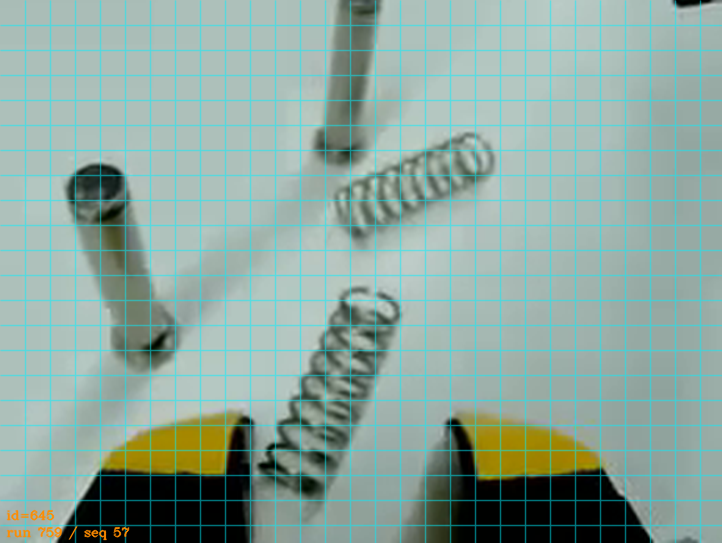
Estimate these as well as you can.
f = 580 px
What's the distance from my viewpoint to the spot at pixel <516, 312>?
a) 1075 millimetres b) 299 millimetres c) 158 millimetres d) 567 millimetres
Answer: c) 158 millimetres
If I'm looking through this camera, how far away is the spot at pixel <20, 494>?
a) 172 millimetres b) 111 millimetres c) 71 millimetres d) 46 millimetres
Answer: b) 111 millimetres
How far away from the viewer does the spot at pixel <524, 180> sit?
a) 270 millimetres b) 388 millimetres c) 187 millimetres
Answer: c) 187 millimetres
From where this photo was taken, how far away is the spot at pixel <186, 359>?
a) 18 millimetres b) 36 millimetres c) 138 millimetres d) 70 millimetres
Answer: c) 138 millimetres
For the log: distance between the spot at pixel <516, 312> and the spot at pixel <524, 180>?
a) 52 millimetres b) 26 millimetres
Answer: a) 52 millimetres
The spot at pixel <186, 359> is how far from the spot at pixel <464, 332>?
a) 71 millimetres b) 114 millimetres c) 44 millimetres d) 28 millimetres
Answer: a) 71 millimetres
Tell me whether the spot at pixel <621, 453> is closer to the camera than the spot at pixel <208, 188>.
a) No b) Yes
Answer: b) Yes
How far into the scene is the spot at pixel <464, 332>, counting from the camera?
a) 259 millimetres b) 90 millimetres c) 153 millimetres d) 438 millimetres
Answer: c) 153 millimetres
